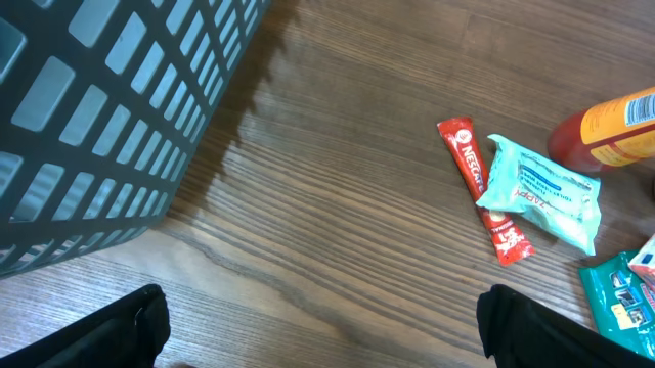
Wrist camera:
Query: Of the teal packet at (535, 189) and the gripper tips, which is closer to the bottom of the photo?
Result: The gripper tips are closer to the bottom edge than the teal packet at (535, 189).
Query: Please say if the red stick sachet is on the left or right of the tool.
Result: For the red stick sachet, it's right.
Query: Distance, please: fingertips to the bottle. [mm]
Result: It's 312 mm.
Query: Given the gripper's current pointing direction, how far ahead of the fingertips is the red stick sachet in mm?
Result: That'd be 189 mm.
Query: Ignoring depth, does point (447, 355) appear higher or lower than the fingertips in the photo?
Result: In the photo, point (447, 355) appears lower than the fingertips.
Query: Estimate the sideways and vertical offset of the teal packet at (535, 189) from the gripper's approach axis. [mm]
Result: Shift 190 mm to the right and 65 mm down.
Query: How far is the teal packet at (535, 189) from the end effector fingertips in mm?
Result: 283 mm from the fingertips.
